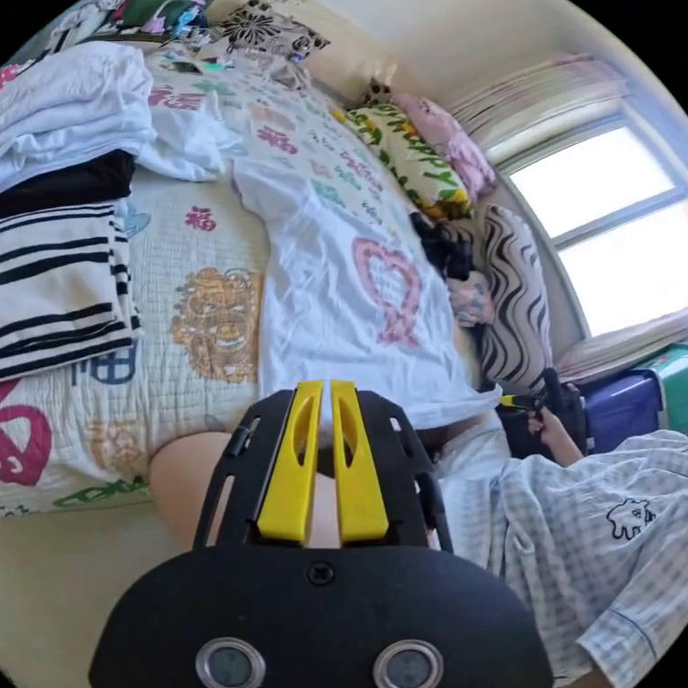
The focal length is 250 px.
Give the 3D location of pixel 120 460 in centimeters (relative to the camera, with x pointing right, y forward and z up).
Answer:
(-21.5, 16.2, -10.4)

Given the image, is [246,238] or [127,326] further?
[246,238]

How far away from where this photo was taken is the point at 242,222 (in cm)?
36.5

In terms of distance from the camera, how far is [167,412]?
201mm

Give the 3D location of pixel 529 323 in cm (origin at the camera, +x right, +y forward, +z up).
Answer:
(72.5, 84.1, 10.2)

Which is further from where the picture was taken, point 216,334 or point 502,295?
point 502,295

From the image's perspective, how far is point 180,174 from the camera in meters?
0.277

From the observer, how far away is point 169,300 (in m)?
0.245

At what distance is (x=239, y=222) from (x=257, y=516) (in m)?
0.414

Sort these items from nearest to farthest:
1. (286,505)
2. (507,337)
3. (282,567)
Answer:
1. (282,567)
2. (286,505)
3. (507,337)

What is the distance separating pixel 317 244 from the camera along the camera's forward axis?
0.459m

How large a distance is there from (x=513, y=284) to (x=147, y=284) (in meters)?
1.160

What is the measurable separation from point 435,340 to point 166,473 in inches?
24.98

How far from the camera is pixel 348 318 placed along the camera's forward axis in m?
0.436

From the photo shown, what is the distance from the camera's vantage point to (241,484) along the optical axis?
64 millimetres

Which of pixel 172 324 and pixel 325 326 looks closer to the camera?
pixel 172 324

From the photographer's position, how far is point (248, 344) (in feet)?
0.949

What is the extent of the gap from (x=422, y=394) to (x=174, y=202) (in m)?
0.572

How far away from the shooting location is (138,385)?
186mm

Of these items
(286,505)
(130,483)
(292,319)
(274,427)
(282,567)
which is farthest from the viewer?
(292,319)

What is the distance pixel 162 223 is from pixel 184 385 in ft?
0.761

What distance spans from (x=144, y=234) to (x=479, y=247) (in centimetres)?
142.1

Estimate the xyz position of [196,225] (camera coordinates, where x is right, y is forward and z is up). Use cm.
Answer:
(-20.6, 30.4, 17.6)
